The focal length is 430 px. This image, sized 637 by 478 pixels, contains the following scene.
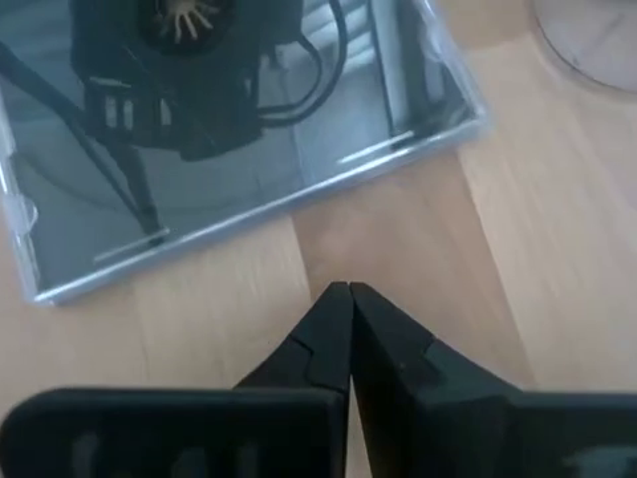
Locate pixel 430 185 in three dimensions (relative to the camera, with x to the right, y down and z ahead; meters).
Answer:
(0.028, -0.014, 0.109)

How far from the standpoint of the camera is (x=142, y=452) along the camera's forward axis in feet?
0.12

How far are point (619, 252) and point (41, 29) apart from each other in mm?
166

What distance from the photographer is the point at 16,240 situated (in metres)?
0.11

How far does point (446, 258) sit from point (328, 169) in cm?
3.7

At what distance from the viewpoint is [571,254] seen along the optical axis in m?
0.10

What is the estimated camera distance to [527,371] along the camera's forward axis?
3.96 inches

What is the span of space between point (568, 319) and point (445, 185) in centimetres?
4.3

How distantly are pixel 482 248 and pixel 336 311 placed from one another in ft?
0.14

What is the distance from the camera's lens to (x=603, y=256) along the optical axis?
0.343ft

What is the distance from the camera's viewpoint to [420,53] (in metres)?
0.12

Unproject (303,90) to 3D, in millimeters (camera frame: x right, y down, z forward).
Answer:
(-4, -39, 114)

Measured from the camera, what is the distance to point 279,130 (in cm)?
11.2

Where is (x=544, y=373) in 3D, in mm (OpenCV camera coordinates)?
(53, 31, 101)

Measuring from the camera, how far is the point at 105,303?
0.10m

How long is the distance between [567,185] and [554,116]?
0.02m

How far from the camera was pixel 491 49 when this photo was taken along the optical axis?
0.12 metres

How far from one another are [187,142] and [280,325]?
0.05 metres
